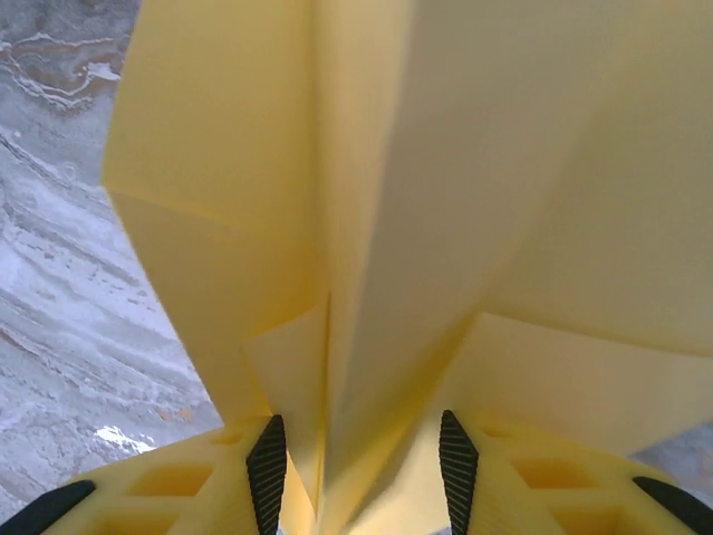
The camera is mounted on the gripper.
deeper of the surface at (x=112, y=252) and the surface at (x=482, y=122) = the surface at (x=112, y=252)
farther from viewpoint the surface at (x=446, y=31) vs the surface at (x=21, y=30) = the surface at (x=21, y=30)
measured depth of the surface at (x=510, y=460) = 7 centimeters
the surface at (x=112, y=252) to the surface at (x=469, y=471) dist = 10 centimeters
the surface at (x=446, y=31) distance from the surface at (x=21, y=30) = 10 centimeters
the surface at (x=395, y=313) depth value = 10 centimeters
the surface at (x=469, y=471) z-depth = 7 centimeters
